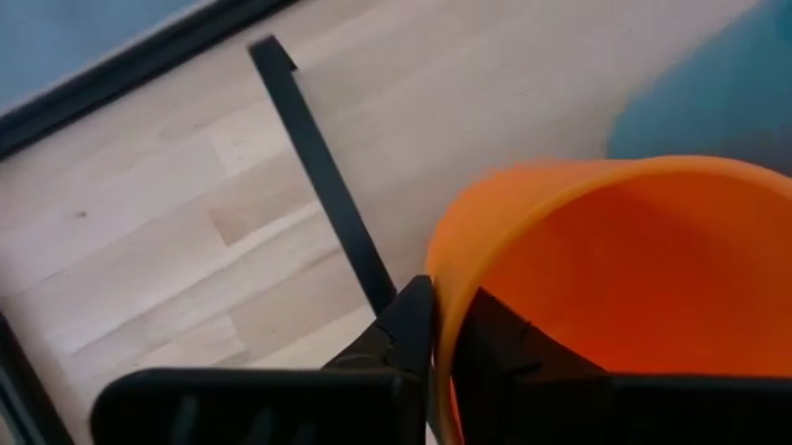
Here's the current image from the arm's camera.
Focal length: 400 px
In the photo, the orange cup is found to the right of the gripper.
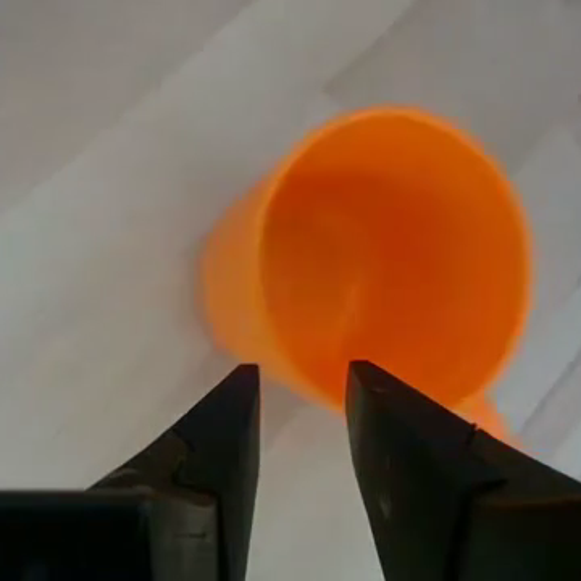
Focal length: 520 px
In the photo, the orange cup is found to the right of the gripper.
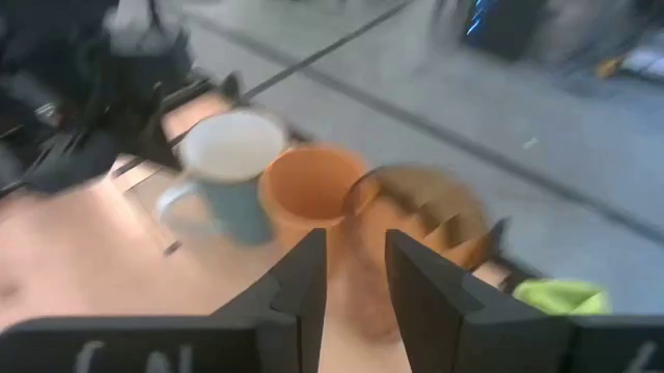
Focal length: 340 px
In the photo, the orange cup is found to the left of the gripper.
